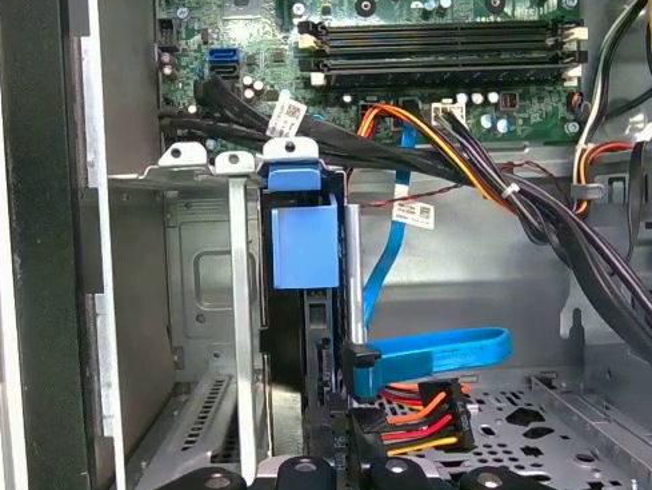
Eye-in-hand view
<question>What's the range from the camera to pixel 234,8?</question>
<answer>11.7 in</answer>
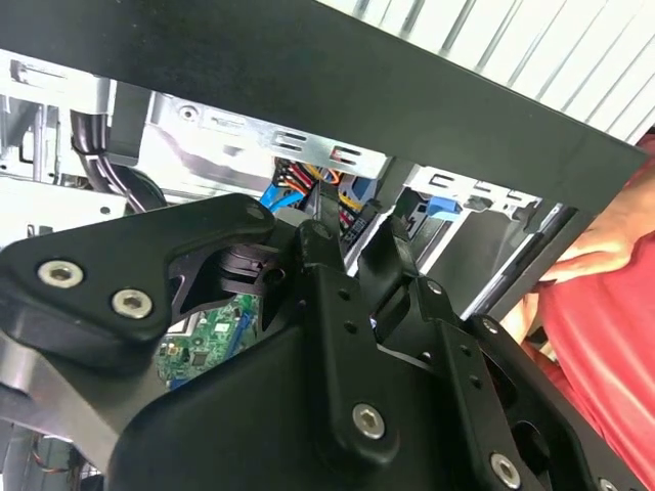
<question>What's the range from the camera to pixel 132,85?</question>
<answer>4.4 in</answer>
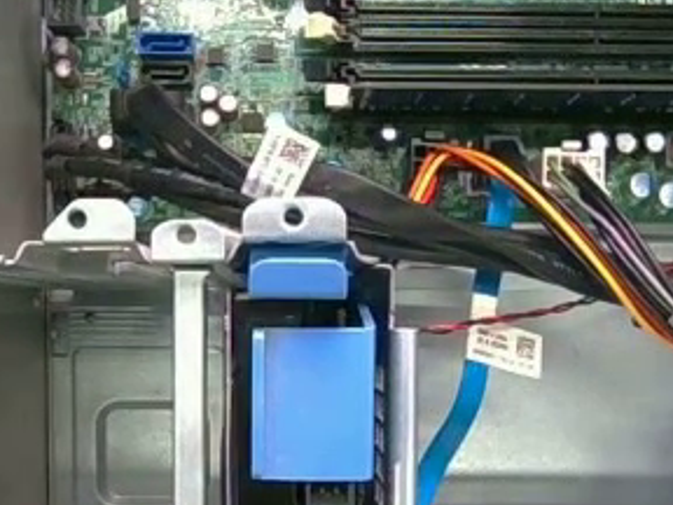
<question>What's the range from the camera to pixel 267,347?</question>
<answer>6.1 in</answer>
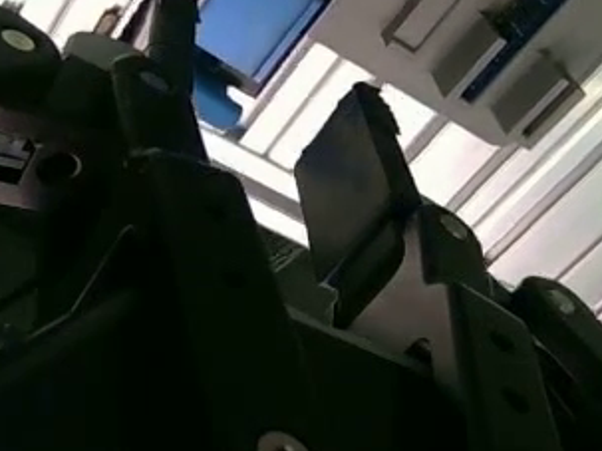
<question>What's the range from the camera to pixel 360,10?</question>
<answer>13.3 in</answer>
